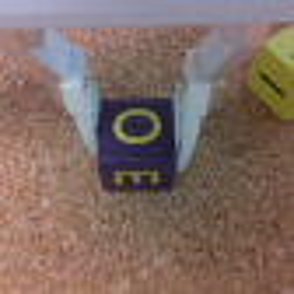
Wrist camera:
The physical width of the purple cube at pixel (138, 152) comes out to 3.3 cm.
